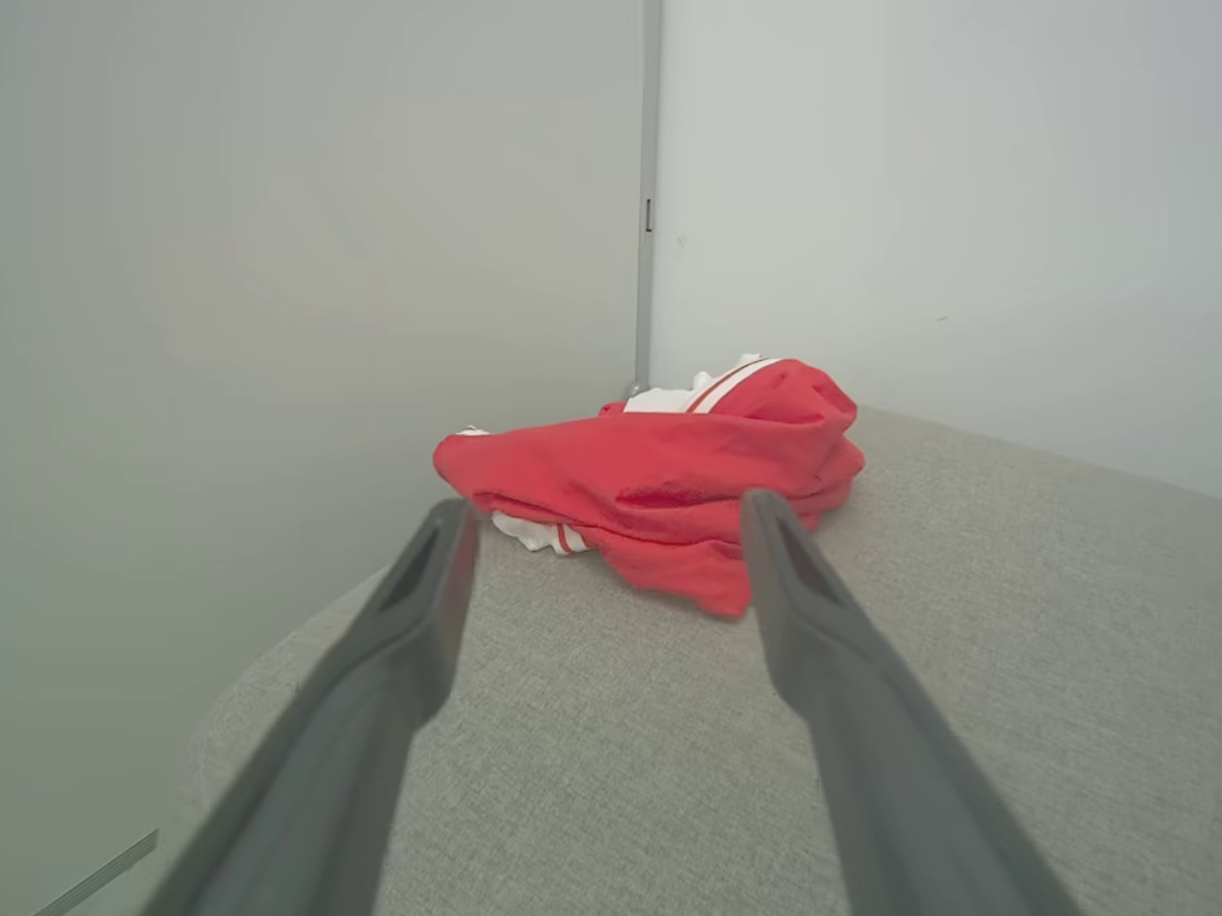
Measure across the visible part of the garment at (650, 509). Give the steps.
Real size ≈ 18.8 cm
Opposite edges: (524, 543), (860, 455)
Apparent size = √((860 − 524)² + (543 − 455)²) = 347 px
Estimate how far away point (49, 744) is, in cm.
41.1
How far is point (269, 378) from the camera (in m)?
0.469
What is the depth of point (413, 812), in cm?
23.8
